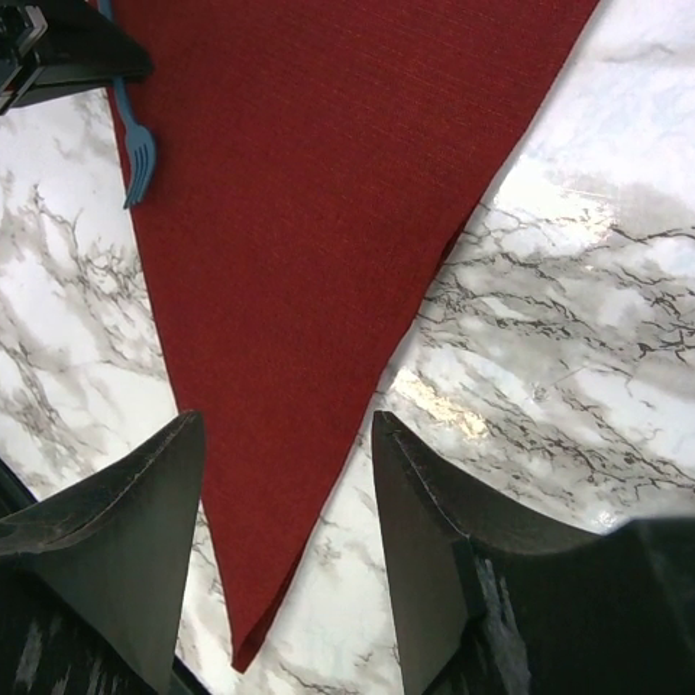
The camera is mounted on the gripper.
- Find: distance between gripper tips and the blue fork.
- 252 mm
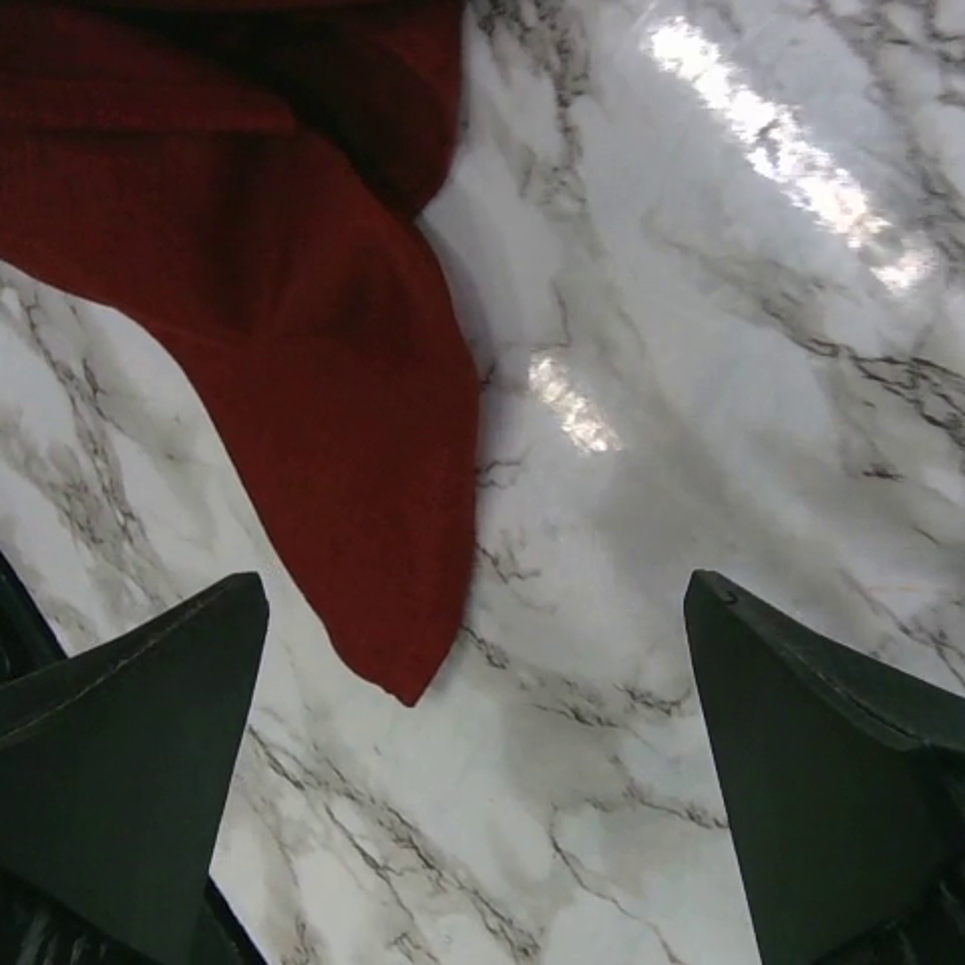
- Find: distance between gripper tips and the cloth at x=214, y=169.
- 120 mm
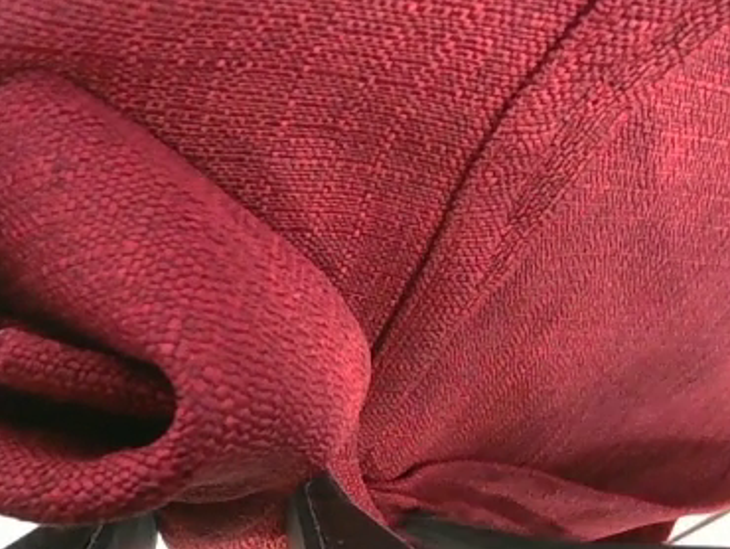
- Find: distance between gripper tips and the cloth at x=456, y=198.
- 66 mm
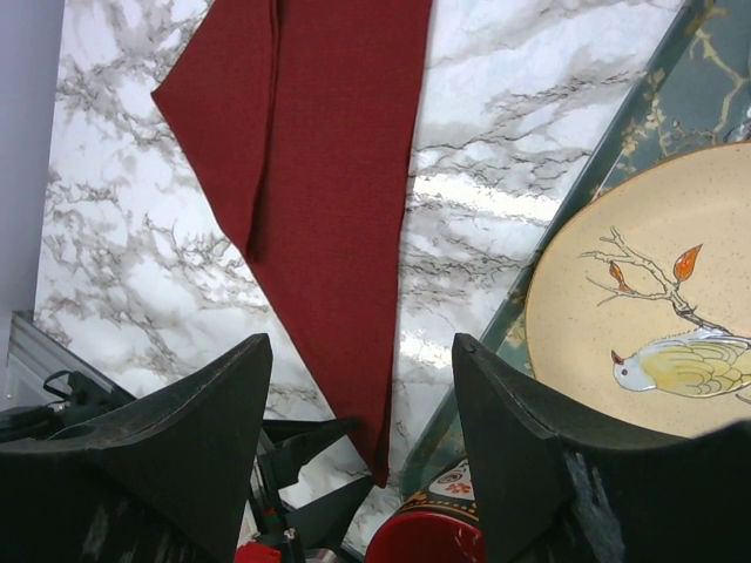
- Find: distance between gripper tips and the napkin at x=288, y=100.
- 334 mm
